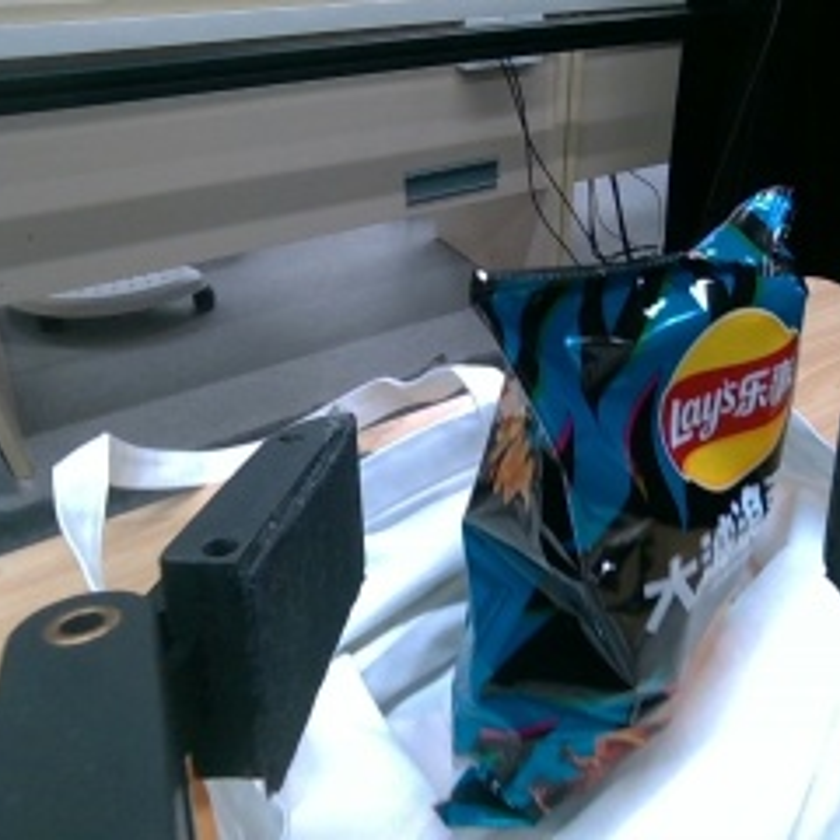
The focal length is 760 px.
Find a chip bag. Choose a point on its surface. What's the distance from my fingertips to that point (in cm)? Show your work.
Where the fingertips would meet: at (583, 471), depth ≈ 11.4 cm
Chip bag: at (617, 509), depth ≈ 19.8 cm
Ahead = object depth - fingertip depth = 19.8 - 11.4 = 8.4 cm
Right of the fingertips ≈ 1.6 cm
Down from the fingertips ≈ 1.5 cm
Total distance = √(ahead² + right² + down²) = √(8.4² + 1.6² + 1.5²) = 8.7 cm
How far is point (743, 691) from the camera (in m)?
0.278
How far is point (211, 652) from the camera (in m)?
0.070
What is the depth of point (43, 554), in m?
0.403
